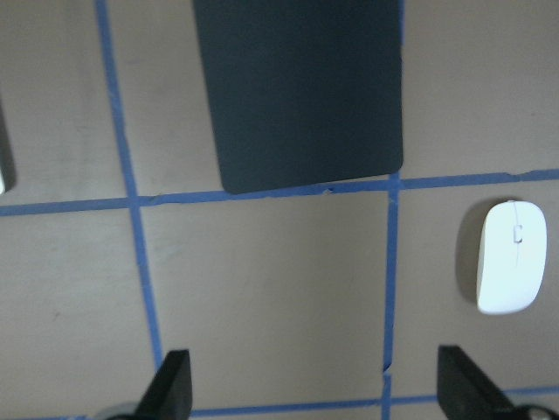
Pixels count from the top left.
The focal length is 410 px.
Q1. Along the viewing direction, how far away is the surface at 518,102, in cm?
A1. approximately 35.3 centimetres

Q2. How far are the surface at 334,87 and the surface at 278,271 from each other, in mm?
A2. approximately 178 millimetres

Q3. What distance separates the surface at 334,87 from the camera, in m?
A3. approximately 0.344 metres

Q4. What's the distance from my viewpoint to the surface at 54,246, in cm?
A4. approximately 38.3 centimetres

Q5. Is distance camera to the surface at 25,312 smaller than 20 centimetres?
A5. no

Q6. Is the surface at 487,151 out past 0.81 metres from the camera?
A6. no

